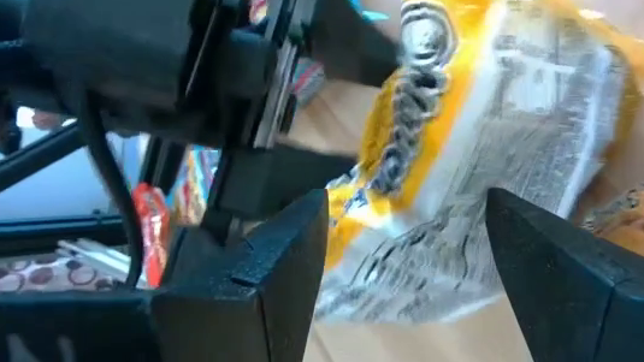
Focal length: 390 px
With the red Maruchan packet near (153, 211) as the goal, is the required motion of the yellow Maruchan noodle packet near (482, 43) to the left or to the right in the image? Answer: Left.
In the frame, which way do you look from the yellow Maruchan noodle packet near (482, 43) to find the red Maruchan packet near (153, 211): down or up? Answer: Down.
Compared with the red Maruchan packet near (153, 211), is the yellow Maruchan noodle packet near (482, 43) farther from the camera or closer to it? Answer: Closer.
